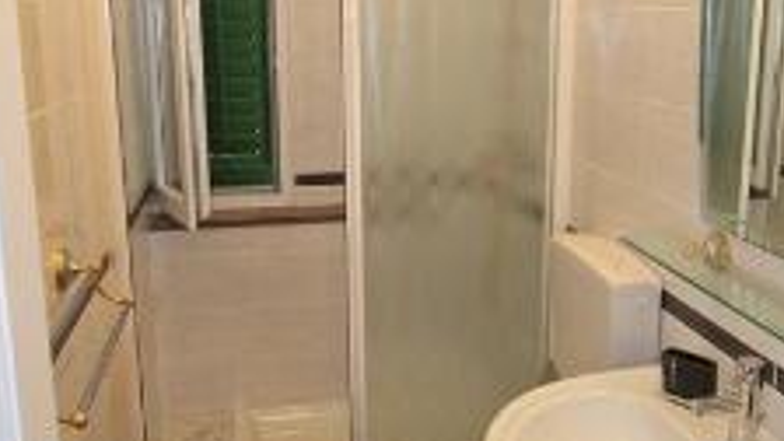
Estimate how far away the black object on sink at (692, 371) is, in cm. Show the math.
Edge pixels: (661, 374), (718, 374)
True size ≈ 10.6 cm
Size in pixels = 718 − 661 = 57 px
Focal length ≈ 860 px
Depth = focal length × true size / size in pixels = 860 × 10.6 / 57 = 159.9 cm
